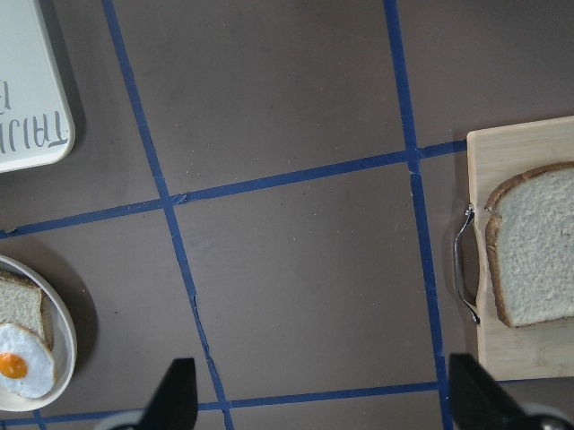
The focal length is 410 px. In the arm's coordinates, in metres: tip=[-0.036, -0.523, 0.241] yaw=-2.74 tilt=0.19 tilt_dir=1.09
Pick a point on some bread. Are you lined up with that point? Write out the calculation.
Bread: pixel (531, 206)
Where the gripper would land: (339, 223)
Gap right in the picture ≈ 0.156 m
Gap up in the picture ≈ 0.024 m
Picture right, in the arm's axes = (cos(yaw), sin(yaw)) = (cos(-2.74), sin(-2.74)) = (-0.920, -0.391)
Picture up, in the arm's axes = (-sin(yaw), cos(yaw)) = (0.391, -0.920)
Move = gap right × picture right + gap up × picture up = 0.156 × (-0.920, -0.391) + 0.024 × (0.391, -0.920) = (-0.134, -0.083) m
Goal = tip + move = (-0.036, -0.523) + (-0.134, -0.083) = (-0.170, -0.606) m
Distance to move = √((-0.134)² + (-0.083)²) = 0.158 m
Lined up (within 0.02 m)? 0.158 ≥ 0.02, so no
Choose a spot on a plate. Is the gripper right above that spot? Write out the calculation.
Plate: pixel (65, 349)
Where the gripper would land: (339, 223)
Gap right in the picture ≈ -0.305 m
Gap up in the picture ≈ -0.152 m
Picture right, in the arm's axes = (cos(yaw), sin(yaw)) = (cos(-2.74), sin(-2.74)) = (-0.920, -0.391)
Picture up, in the arm's axes = (-sin(yaw), cos(yaw)) = (0.391, -0.920)
Move = gap right × picture right + gap up × picture up = -0.305 × (-0.920, -0.391) + (-0.152) × (0.391, -0.920) = (0.221, 0.259) m
Goal = tip + move = (-0.036, -0.523) + (0.221, 0.259) = (0.185, -0.264) m
Distance to move = √(0.221² + 0.259²) = 0.340 m
Lined up (within 0.02 m)? 0.340 ≥ 0.02, so no
